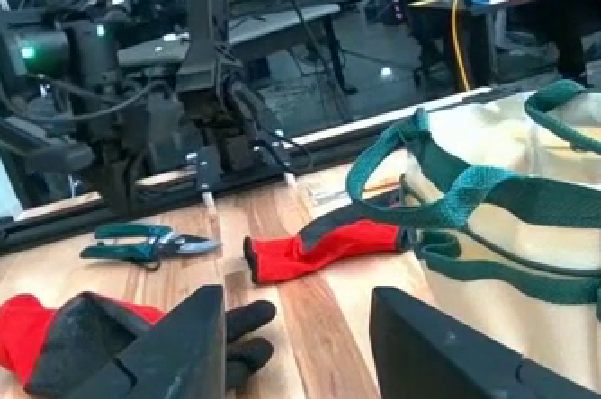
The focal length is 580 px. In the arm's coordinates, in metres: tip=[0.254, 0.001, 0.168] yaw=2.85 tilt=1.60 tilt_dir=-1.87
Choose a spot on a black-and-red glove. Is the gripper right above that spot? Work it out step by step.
Black-and-red glove: pixel (339, 236)
Going straight down, the gripper lands: below the image
Offset right in the image ≈ 0.029 m
Offset up in the image ≈ 0.379 m
Image right, in the arm's axes = (cos(yaw), sin(yaw)) = (cos(2.85), sin(2.85)) = (-0.958, 0.287)
Image up, in the arm's axes = (-sin(yaw), cos(yaw)) = (-0.287, -0.958)
Move = offset right · image right + offset up · image up = 0.029 · (-0.958, 0.287) + 0.379 · (-0.287, -0.958) = (-0.137, -0.355) m
Target = tip + move = (0.254, 0.001) + (-0.137, -0.355) = (0.117, -0.354) m
Length of the move = √((-0.137)² + (-0.355)²) = 0.381 m
Lined up (within 0.02 m)? 0.381 ≥ 0.02, so no
